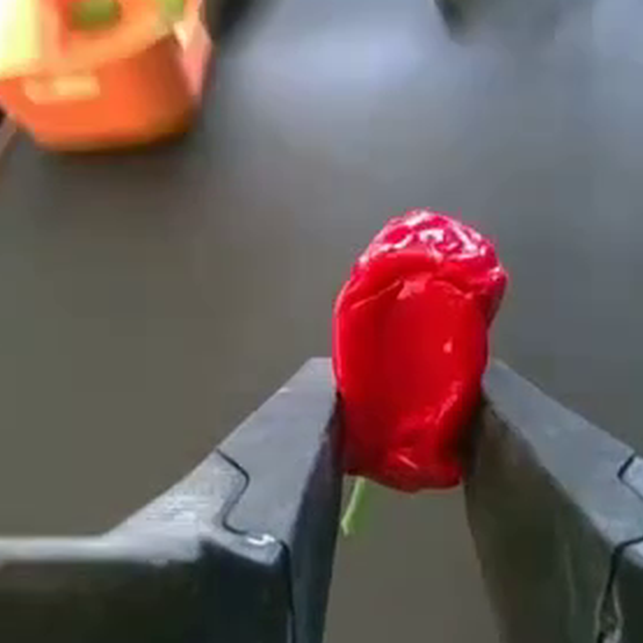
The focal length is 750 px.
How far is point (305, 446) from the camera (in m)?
0.076
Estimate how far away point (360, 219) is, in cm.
41.2
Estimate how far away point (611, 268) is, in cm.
35.8
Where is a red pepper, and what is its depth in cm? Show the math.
Location: (428, 284)
Edge pixels: (379, 480), (438, 215)
Size in the image = sqrt((438 - 379)**2 + (480 - 215)**2) = 271 px
Actual size ~ 3.3 cm
Depth = focal length * actual size / size in the image = 750 * 3.3 / 271 = 9.1 cm
